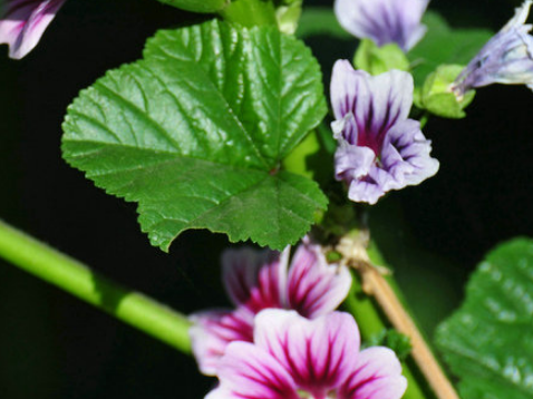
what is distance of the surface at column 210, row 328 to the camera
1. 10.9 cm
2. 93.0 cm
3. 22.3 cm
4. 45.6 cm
4
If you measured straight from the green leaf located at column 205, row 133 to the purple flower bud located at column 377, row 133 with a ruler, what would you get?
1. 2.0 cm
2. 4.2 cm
2
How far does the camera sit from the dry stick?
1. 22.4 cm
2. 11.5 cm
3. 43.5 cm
3
